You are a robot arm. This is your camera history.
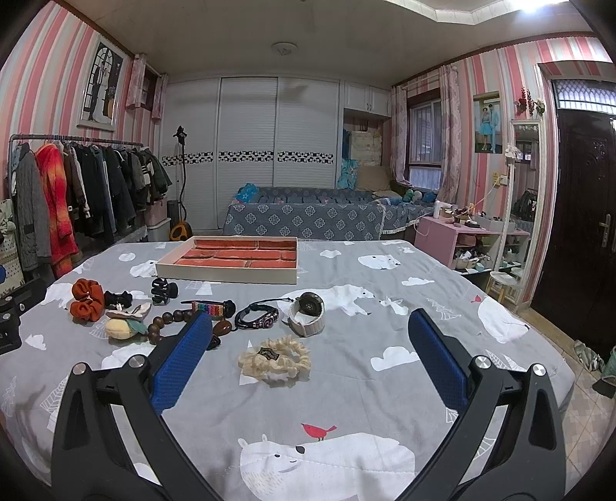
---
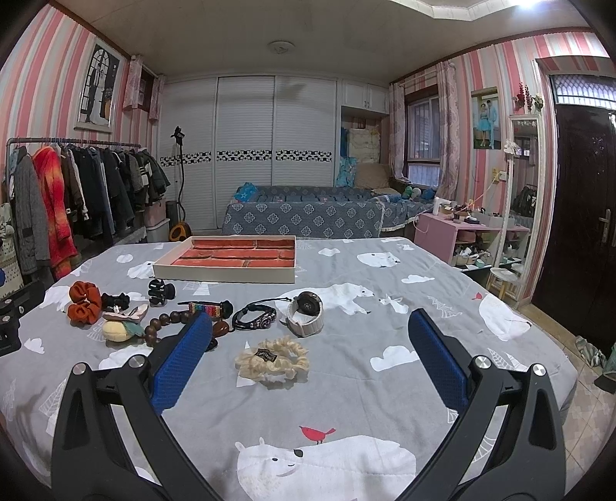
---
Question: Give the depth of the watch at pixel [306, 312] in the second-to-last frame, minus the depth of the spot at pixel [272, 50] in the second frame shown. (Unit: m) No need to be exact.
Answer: -1.9 meters

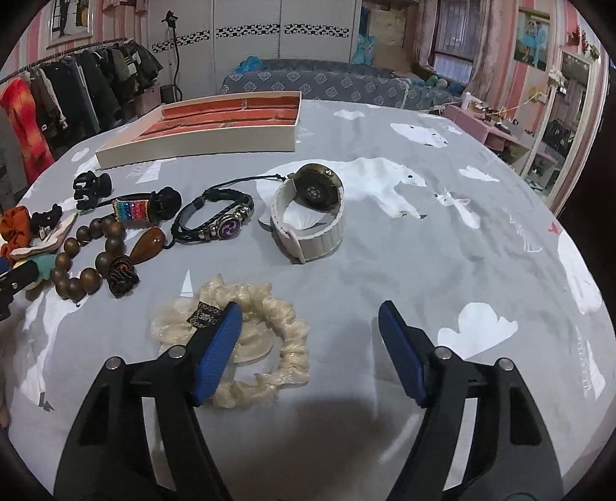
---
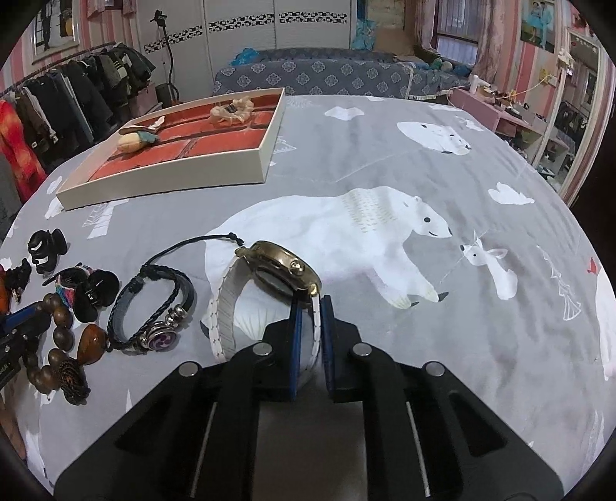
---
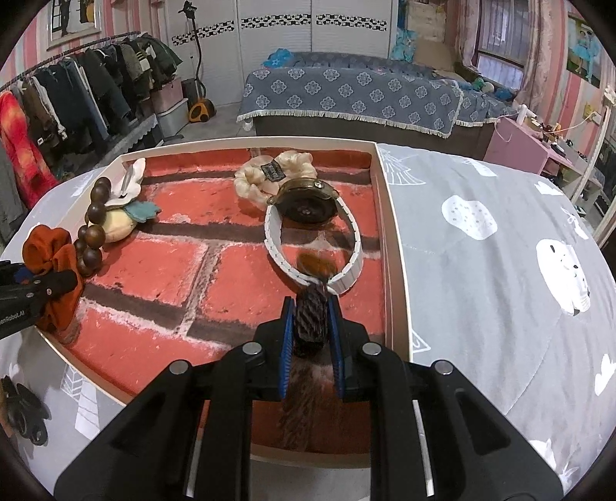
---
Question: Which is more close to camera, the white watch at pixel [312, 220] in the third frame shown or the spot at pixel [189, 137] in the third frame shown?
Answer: The white watch at pixel [312, 220] in the third frame shown

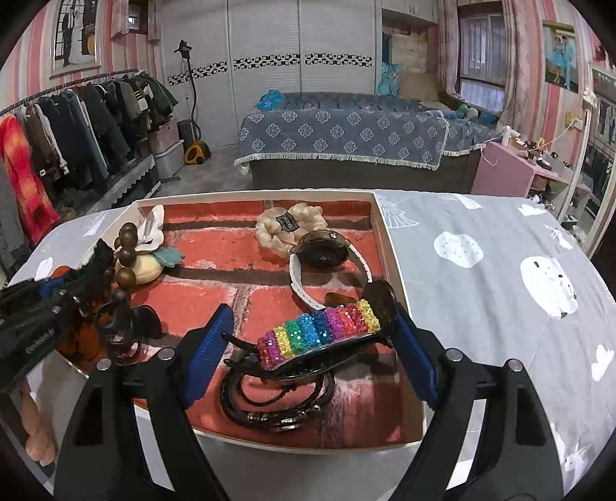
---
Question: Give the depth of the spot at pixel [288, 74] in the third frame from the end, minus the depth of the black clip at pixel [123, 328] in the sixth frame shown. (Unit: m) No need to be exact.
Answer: 1.0 meters

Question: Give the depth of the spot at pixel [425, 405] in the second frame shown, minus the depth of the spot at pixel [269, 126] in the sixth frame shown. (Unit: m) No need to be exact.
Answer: -1.0 meters

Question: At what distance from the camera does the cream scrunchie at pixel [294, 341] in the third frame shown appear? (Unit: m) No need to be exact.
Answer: 0.1 meters

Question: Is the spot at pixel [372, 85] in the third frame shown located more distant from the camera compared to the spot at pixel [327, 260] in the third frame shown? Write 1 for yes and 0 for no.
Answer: 1

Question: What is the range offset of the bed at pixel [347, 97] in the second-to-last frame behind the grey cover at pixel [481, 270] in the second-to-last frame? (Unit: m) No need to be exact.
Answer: 1.0 meters

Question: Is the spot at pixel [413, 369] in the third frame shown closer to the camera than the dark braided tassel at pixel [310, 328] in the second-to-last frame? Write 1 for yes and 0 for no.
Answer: 1

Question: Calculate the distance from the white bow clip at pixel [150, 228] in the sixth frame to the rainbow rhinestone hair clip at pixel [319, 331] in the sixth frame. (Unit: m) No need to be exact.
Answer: 0.2 meters

